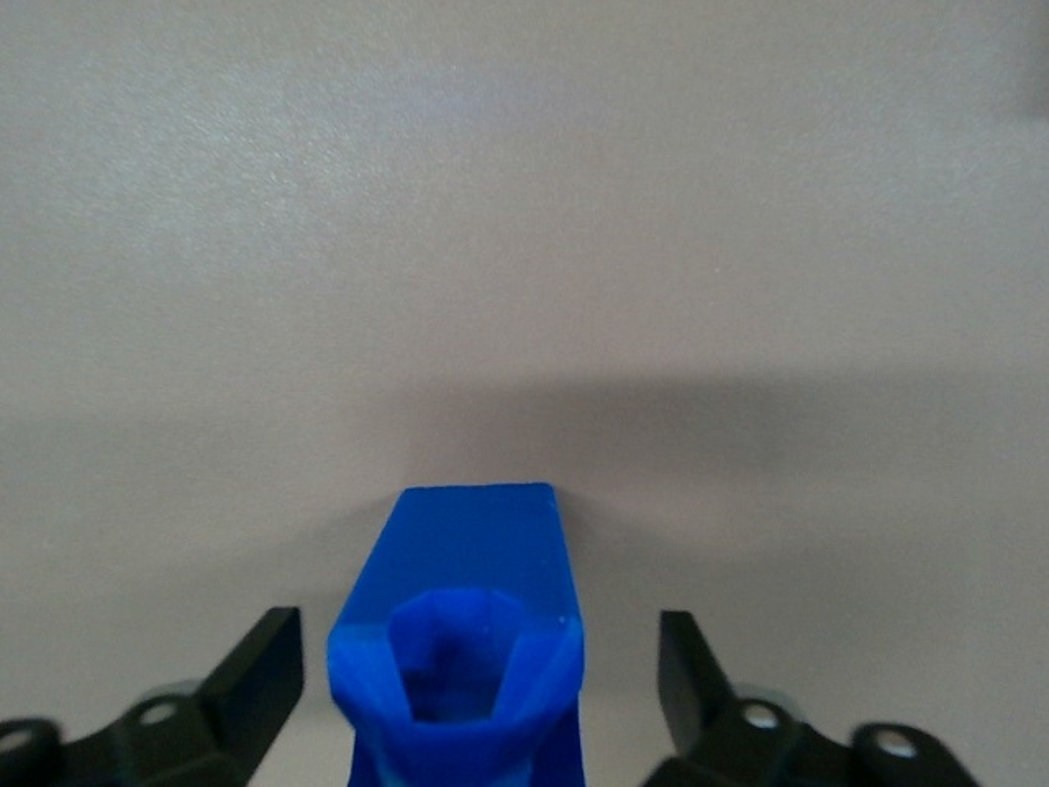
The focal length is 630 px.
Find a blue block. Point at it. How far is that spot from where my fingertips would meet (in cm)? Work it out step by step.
Where the fingertips would meet: pixel (492, 611), depth ~ 15.5 cm
Blue block: pixel (456, 635), depth ~ 11.6 cm
Forward = object depth - fingertip depth = 11.6 - 15.5 = -3.9 cm
Right of the fingertips ~ -0.4 cm
Down from the fingertips ~ -0.9 cm
Total distance = sqrt(forward**2 + right**2 + down**2) = sqrt((-3.9)**2 + (-0.4)**2 + (-0.9)**2) = 4.0 cm
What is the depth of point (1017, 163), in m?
0.17
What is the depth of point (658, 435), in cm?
18.3
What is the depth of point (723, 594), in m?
0.19
